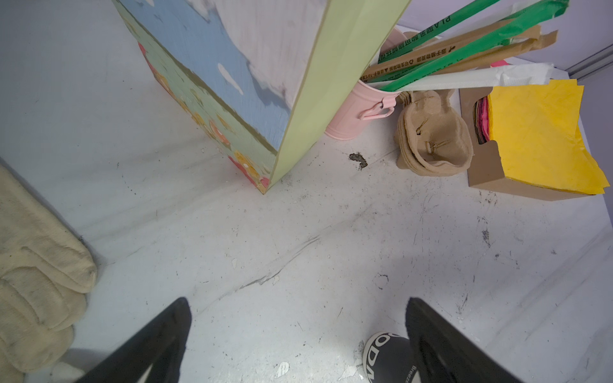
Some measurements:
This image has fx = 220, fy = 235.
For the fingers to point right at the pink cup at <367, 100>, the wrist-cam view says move up.
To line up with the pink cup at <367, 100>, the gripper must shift right.
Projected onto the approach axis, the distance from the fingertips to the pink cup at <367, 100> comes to 19.9 centimetres.
